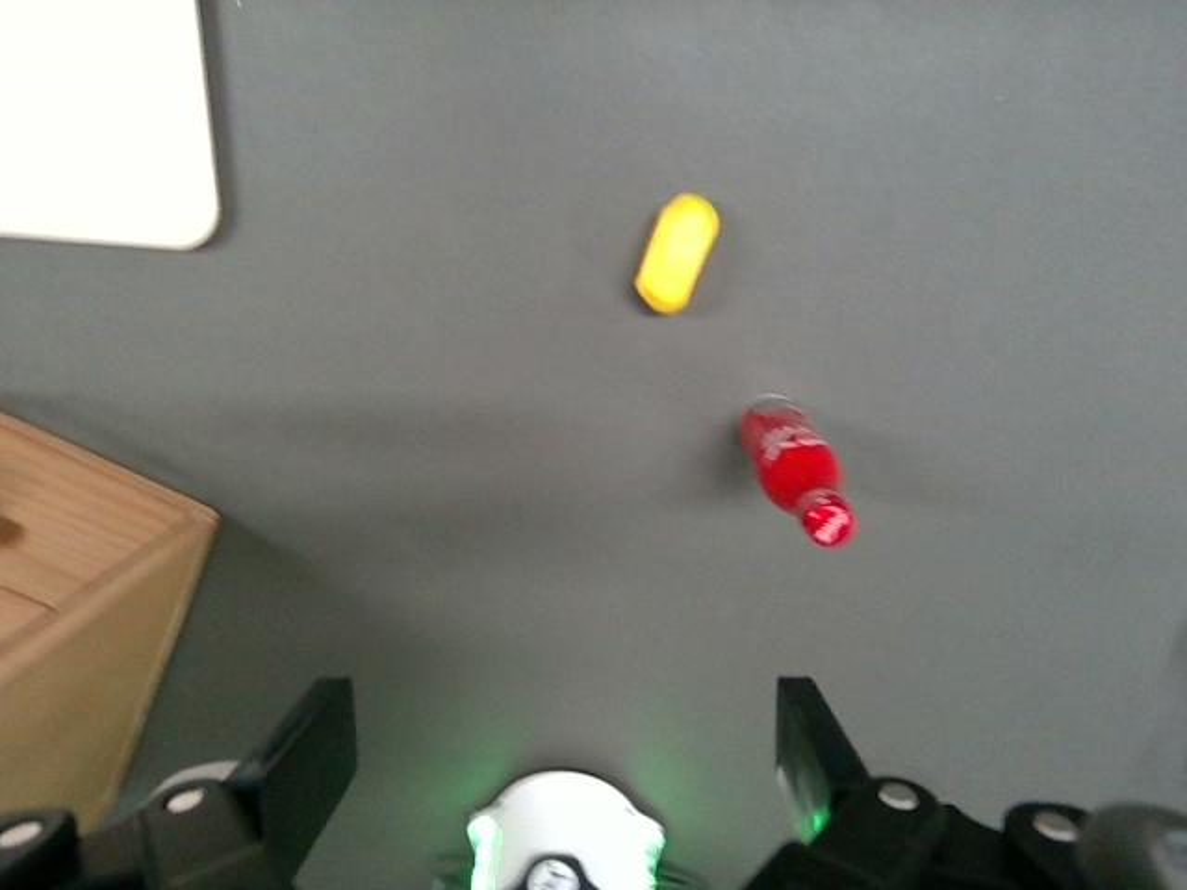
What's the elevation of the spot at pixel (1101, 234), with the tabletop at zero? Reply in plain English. Its height is 0.000 metres.
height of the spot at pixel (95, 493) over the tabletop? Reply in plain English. It's 0.046 metres up.
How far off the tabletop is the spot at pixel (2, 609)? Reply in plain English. Its height is 0.181 metres.
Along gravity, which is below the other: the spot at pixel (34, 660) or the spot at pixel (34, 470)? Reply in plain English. The spot at pixel (34, 470) is lower.
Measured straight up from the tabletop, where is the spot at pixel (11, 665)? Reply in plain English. Its height is 0.213 metres.
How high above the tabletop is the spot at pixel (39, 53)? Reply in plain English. Its height is 0.000 metres.
